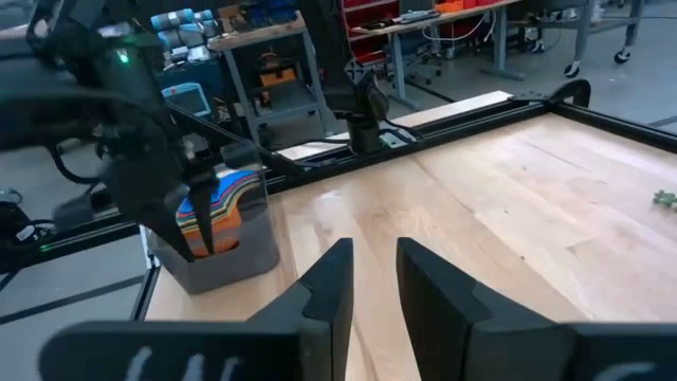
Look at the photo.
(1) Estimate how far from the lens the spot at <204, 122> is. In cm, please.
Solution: 51 cm
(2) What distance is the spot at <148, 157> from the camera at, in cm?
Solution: 27 cm
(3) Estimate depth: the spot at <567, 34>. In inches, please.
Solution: 147 in
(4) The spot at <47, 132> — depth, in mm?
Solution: 250 mm
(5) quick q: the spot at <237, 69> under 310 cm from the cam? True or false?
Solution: True
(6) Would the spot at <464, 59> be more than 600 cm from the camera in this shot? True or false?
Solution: False
